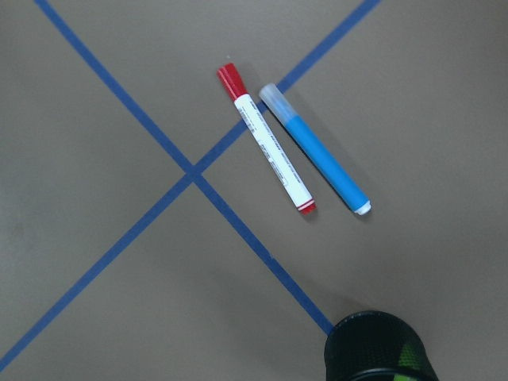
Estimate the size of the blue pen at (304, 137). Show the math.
Physical size ≈ 13.2 cm
Edges: (263, 87), (366, 212)
Apparent size = √((366 - 263)² + (212 - 87)²) = 162 px
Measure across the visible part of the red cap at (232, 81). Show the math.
Physical size ≈ 2.9 cm
Edges: (223, 65), (240, 95)
Apparent size = √((240 - 223)² + (95 - 65)²) = 34 px
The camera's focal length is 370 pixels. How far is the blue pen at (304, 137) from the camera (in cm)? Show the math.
Distance from the camera = focal length · physical size / apparent size = 370 · 13.2 / 162 = 30.1 cm
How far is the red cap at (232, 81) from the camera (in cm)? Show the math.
Distance from the camera = focal length · physical size / apparent size = 370 · 2.9 / 34 = 31.6 cm
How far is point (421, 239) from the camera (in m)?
0.297
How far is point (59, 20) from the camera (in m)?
0.353
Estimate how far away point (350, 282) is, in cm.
31.0
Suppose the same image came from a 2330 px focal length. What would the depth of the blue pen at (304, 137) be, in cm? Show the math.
Distance from the camera = focal length · physical size / apparent size = 2330 · 13.2 / 162 = 189.9 cm
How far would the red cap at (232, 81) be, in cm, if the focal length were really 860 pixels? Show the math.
Distance from the camera = focal length · physical size / apparent size = 860 · 2.9 / 34 = 73.4 cm
